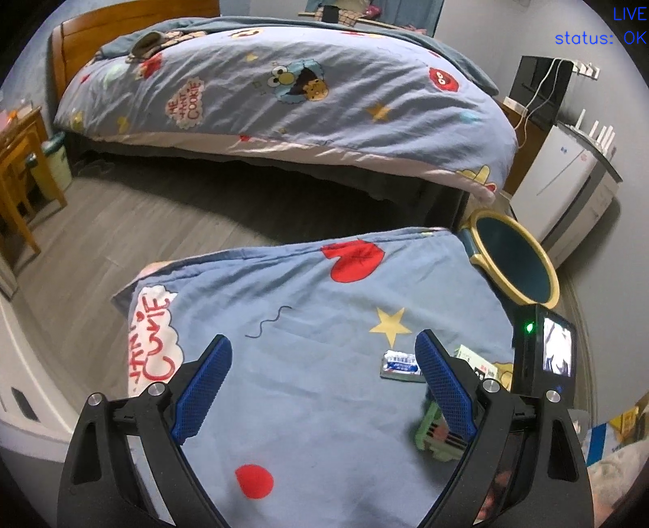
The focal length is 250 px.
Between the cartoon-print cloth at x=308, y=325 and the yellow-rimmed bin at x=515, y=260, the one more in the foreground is the cartoon-print cloth.
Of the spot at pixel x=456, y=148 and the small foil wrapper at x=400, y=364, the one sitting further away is the spot at pixel x=456, y=148.
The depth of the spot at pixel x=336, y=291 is 12.0 inches.
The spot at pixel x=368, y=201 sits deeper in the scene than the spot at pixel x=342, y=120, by 14.3 inches.
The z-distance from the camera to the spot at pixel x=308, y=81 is 17.3 inches.
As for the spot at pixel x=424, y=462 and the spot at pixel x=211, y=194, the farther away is the spot at pixel x=211, y=194.
